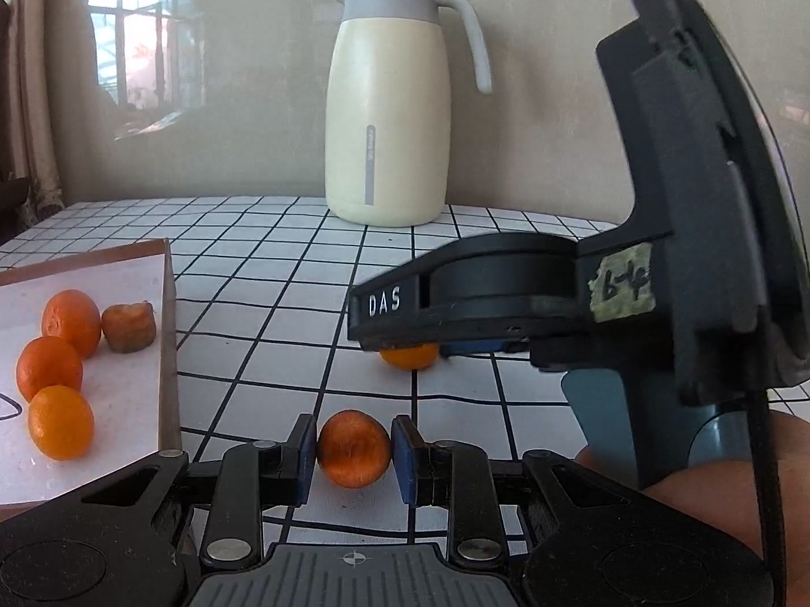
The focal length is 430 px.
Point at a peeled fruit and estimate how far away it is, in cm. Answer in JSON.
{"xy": [354, 456], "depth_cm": 13.1}
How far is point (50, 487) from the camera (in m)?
0.146
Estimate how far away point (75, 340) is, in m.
0.203
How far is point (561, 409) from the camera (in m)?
0.202
